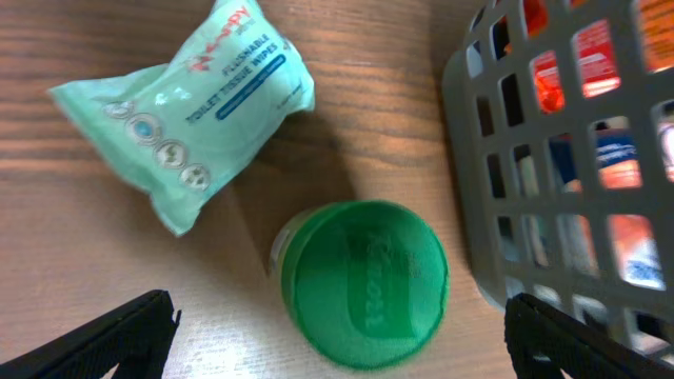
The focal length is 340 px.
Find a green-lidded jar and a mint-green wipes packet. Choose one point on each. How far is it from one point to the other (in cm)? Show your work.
Green-lidded jar: pixel (361, 268), depth ≈ 13.0 cm
Mint-green wipes packet: pixel (179, 120), depth ≈ 15.7 cm
Offset across the image ≈ 10.3 cm
Depth offset = 15.7 - 13.0 = 2.7 cm
Straight-line distance = sqrt(offset across the image^2 + depth offset^2) = sqrt(10.3^2 + 2.7^2) = 10.6 cm
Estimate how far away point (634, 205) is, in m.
0.120
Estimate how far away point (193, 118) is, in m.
0.159
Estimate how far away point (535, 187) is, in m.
0.167
